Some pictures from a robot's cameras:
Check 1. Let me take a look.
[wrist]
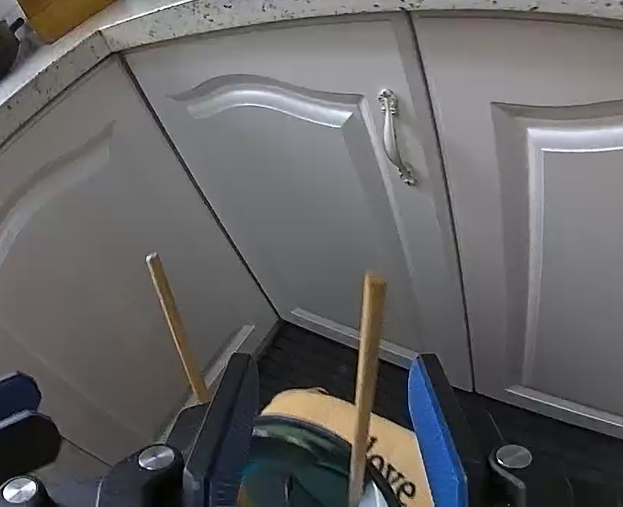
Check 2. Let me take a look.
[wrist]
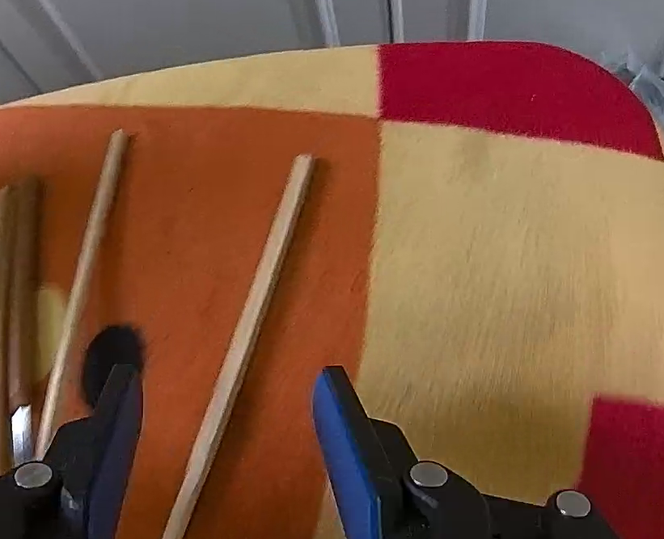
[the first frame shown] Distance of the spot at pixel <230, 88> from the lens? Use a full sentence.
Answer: The distance between the lens and the spot at pixel <230, 88> is 51.9cm.
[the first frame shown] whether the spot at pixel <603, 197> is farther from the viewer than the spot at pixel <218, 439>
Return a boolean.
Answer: true
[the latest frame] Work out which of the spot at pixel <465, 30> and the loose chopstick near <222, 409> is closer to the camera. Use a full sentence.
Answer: Checking the spot at pixel <465, 30> against the loose chopstick near <222, 409>, the one with less depth is the loose chopstick near <222, 409>.
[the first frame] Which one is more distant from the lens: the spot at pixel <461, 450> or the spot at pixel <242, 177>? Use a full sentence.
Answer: Looking at the spot at pixel <461, 450> and the spot at pixel <242, 177>, the one further back is the spot at pixel <242, 177>.
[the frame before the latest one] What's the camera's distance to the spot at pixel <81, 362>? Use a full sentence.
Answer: The image puts the spot at pixel <81, 362> at a depth of 66.0cm.
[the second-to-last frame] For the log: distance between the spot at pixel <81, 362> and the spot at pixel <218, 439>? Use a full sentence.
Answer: The spot at pixel <218, 439> lies at a distance from the spot at pixel <81, 362> of about 67.9cm.
